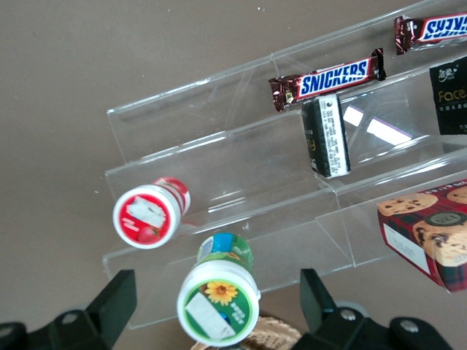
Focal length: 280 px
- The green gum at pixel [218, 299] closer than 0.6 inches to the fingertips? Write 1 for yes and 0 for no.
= 0
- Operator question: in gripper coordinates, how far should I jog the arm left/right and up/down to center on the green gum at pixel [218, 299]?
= left by 0.1 inches, down by 1.2 inches
